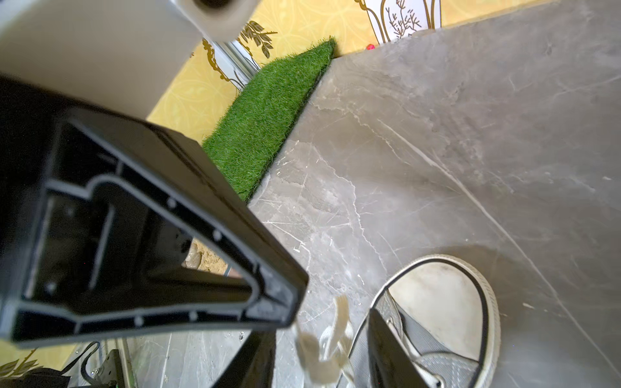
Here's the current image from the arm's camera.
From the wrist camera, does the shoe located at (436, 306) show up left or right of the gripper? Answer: Confirmed: right.
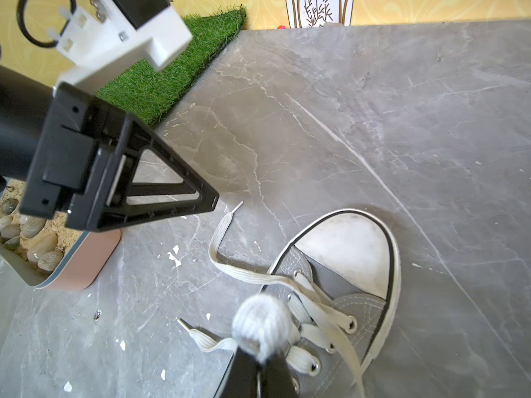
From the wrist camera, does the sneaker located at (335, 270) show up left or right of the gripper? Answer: Confirmed: right.
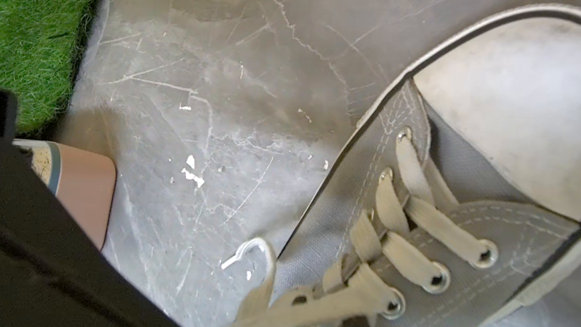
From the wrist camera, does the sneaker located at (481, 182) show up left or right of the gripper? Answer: Confirmed: right.
